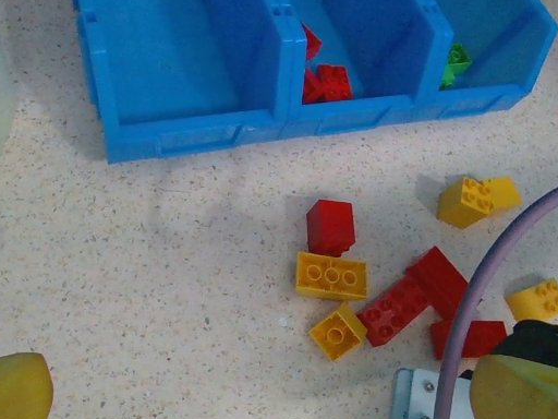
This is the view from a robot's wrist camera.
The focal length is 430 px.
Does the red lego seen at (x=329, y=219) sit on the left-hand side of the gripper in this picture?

no

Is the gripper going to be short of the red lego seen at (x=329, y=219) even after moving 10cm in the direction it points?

yes

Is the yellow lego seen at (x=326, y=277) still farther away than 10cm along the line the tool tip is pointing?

yes

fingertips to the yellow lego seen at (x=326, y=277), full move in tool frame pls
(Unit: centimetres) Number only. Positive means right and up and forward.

[5.6, -13.0, 22.9]

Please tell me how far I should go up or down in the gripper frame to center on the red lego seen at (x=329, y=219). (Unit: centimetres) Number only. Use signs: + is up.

-9.2

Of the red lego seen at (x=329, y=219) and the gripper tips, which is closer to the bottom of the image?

the gripper tips

